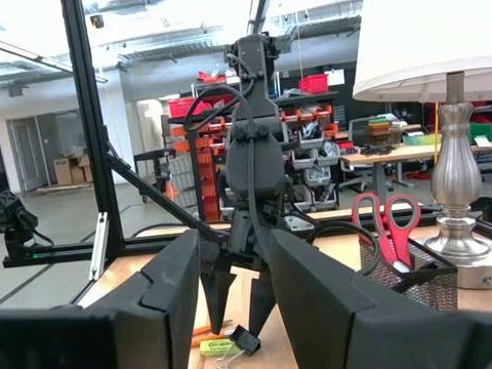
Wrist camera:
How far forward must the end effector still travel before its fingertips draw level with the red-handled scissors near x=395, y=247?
9.0in.

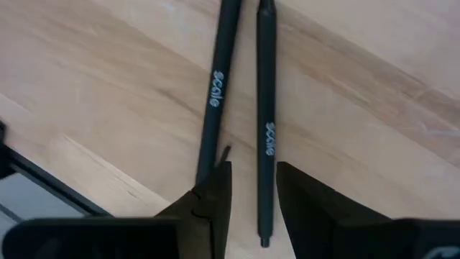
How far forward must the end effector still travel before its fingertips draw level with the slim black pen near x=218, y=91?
1.0in.

